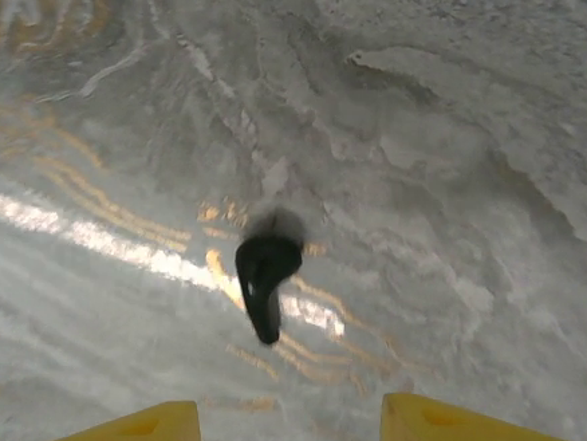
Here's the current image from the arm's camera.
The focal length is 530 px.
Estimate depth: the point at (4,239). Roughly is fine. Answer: Looks like 5 inches.
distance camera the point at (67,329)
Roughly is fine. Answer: Close to 6 inches.
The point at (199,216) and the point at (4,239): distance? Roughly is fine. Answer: It's about 2 inches.
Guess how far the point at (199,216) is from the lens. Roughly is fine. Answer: I'd say 5 inches.
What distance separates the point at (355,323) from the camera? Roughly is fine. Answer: It's about 6 inches away.
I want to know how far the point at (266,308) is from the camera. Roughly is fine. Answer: Its depth is about 5 inches.
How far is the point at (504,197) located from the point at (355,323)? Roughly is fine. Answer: I'd say 2 inches.
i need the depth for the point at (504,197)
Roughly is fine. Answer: 5 inches or so.
